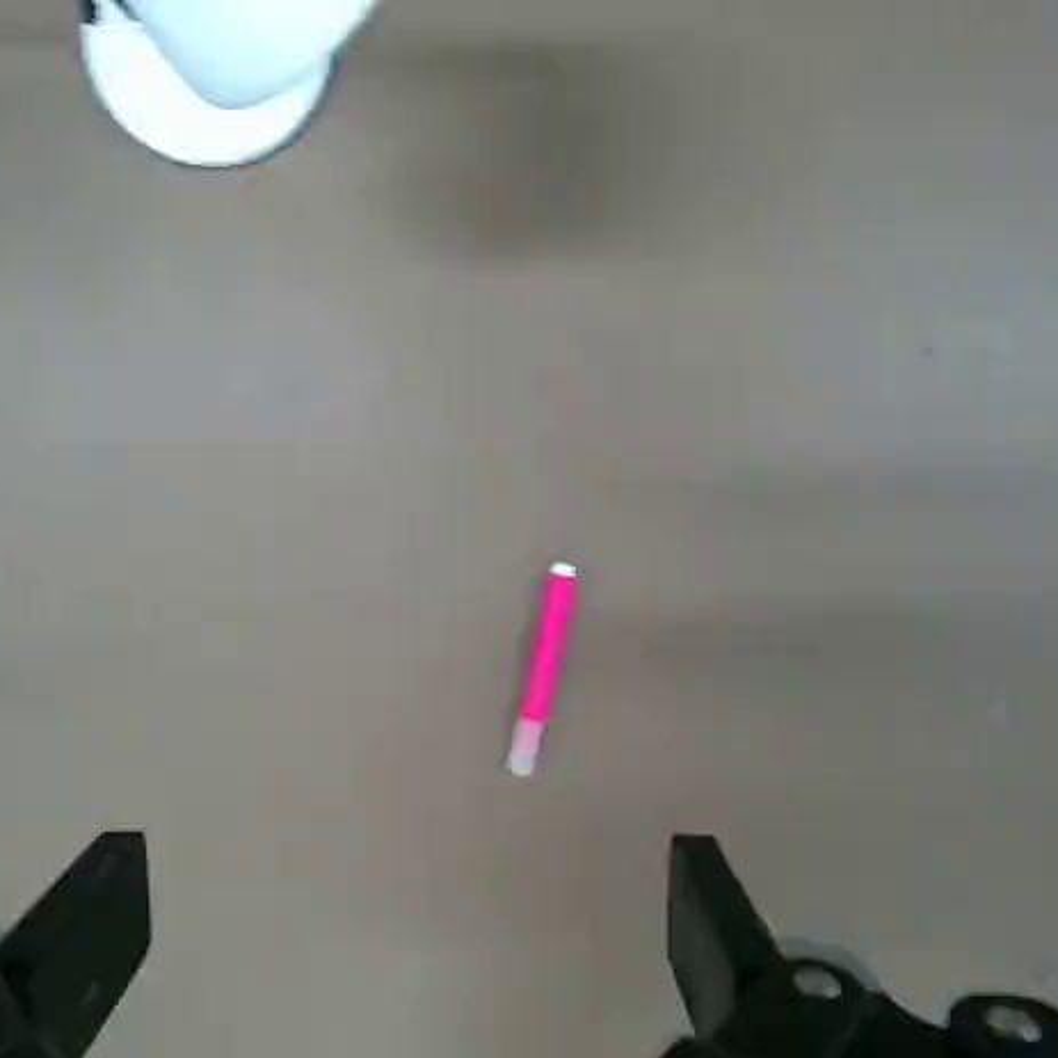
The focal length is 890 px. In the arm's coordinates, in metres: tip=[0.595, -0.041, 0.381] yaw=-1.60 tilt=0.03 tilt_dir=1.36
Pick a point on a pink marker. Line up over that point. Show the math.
Pink marker: at (560, 583)
Spot straight below the gripper: (476, 568)
Gap right in the image ≈ 0.050 m
Gap up in the image ≈ -0.008 m
Image right, in the arm's axes = (cos(yaw), sin(yaw)) = (cos(-1.60), sin(-1.60)) = (-0.029, -1.000)
Image up, in the arm's axes = (-sin(yaw), cos(yaw)) = (1.000, -0.029)
Move = gap right × image right + gap up × image up = 0.050 × (-0.029, -1.000) + (-0.008) × (1.000, -0.029) = (-0.009, -0.050) m
Target = tip + move = (0.595, -0.041) + (-0.009, -0.050) = (0.586, -0.091) m
Length of the move = √((-0.009)² + (-0.050)²) = 0.051 m
Lined up before the move (within 0.02 m)? 0.051 ≥ 0.02, so no
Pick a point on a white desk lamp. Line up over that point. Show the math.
White desk lamp: at (215, 81)
Spot straight below the gripper: (476, 568)
Gap right in the image ≈ -0.067 m
Gap up in the image ≈ 0.177 m
Image right, in the arm's axes = (cos(yaw), sin(yaw)) = (cos(-1.60), sin(-1.60)) = (-0.029, -1.000)
Image up, in the arm's axes = (-sin(yaw), cos(yaw)) = (1.000, -0.029)
Move = gap right × image right + gap up × image up = -0.067 × (-0.029, -1.000) + 0.177 × (1.000, -0.029) = (0.179, 0.062) m
Target = tip + move = (0.595, -0.041) + (0.179, 0.062) = (0.774, 0.021) m
Length of the move = √(0.179² + 0.062²) = 0.189 m
Lined up before the move (within 0.02 m)? 0.189 ≥ 0.02, so no
